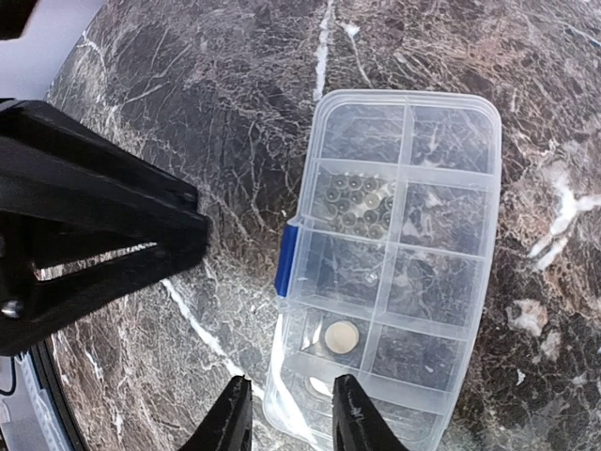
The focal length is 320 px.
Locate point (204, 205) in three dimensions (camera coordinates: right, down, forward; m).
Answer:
(-0.044, -0.011, 0.159)

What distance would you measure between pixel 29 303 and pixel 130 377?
128 mm

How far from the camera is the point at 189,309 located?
0.157 m

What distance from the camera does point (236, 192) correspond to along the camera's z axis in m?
0.151

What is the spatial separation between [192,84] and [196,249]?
0.127 meters

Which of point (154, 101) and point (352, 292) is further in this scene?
point (154, 101)

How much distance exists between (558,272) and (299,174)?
0.363 ft

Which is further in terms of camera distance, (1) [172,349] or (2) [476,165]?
(1) [172,349]

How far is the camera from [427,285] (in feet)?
0.352

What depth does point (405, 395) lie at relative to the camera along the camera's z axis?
0.344ft

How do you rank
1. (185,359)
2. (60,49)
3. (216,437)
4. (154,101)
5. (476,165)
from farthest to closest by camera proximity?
(60,49), (154,101), (185,359), (476,165), (216,437)

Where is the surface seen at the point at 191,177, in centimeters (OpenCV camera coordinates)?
(-5.4, -2.6, 16.7)

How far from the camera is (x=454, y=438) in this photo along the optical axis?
0.305ft

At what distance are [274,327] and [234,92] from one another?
0.394 ft

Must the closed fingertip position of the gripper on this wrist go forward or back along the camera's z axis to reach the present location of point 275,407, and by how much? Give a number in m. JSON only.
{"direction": "forward", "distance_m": 0.034}

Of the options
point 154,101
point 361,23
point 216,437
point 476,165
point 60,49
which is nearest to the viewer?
point 216,437

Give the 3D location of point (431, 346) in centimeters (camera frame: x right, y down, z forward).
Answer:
(5.1, 4.3, 10.3)

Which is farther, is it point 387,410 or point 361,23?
point 361,23

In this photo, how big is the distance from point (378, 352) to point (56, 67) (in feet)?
1.731

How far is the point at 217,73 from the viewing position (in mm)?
169

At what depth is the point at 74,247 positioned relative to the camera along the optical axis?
96 millimetres

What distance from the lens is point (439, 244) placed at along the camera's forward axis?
107 millimetres

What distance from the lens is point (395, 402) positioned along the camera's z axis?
106 millimetres

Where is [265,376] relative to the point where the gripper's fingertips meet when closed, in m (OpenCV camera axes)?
(-0.012, 0.015, 0.039)

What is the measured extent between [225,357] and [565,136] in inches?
6.86

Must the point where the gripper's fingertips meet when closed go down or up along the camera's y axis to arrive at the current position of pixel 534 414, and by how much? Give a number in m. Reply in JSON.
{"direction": "down", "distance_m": 0.017}

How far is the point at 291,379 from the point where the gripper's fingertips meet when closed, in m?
0.035
